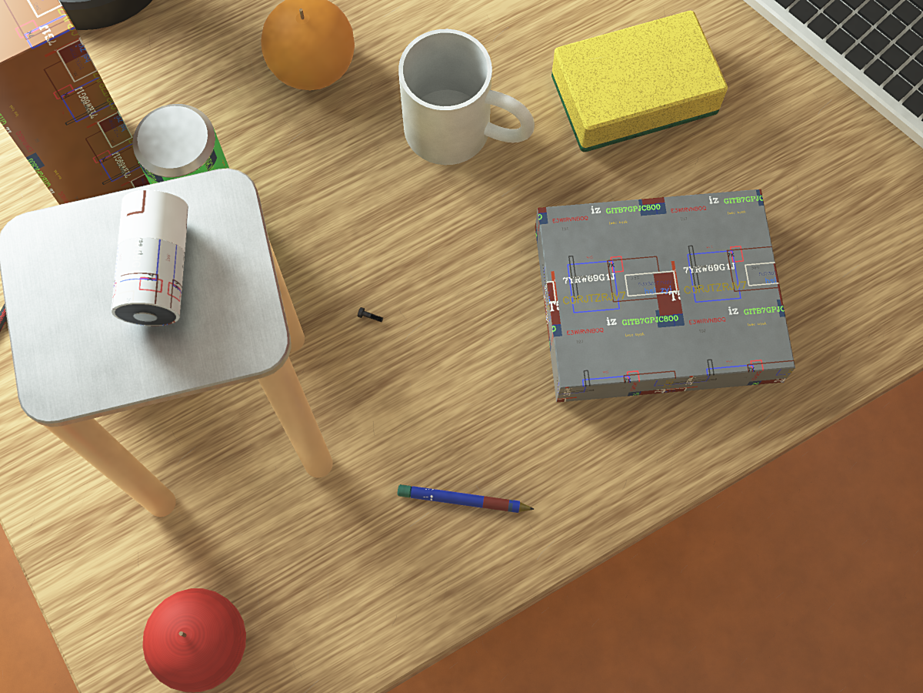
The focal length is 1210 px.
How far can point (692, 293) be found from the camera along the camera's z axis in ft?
2.79

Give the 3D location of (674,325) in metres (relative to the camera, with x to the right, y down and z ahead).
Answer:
(0.148, -0.015, 0.842)

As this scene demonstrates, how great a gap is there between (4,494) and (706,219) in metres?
0.53

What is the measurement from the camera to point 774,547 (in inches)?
69.51

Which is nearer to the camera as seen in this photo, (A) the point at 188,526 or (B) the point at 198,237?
(B) the point at 198,237

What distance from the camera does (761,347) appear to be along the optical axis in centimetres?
83.6

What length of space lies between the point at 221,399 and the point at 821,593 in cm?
116.3

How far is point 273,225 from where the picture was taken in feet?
2.97

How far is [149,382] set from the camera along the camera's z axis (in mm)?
609

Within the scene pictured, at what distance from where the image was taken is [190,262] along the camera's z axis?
2.068 ft

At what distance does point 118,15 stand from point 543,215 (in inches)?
14.78

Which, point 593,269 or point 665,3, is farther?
point 665,3

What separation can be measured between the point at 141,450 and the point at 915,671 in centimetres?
127.7

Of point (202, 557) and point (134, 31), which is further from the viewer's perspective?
point (134, 31)

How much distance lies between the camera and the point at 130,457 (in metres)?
0.72

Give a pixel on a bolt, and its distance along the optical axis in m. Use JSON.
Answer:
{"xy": [368, 315], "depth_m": 0.875}

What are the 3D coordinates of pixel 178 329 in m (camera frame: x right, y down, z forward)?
(-0.144, -0.008, 0.618)

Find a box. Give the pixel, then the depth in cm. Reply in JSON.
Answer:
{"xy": [661, 296], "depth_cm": 84.9}

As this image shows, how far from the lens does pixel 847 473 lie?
5.908 ft
